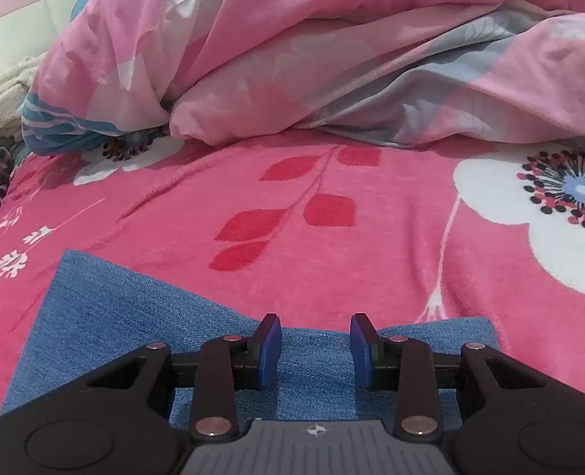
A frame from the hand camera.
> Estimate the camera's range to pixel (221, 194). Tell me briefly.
About 339 millimeters from the camera.
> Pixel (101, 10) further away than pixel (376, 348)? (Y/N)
Y
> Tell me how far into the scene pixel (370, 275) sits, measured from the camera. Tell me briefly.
Pixel (370, 275) sits about 226 millimeters away.
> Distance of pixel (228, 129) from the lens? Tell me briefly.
Around 383 millimeters.
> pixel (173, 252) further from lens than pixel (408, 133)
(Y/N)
N
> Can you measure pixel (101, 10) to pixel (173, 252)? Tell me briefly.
Just about 311 millimeters.
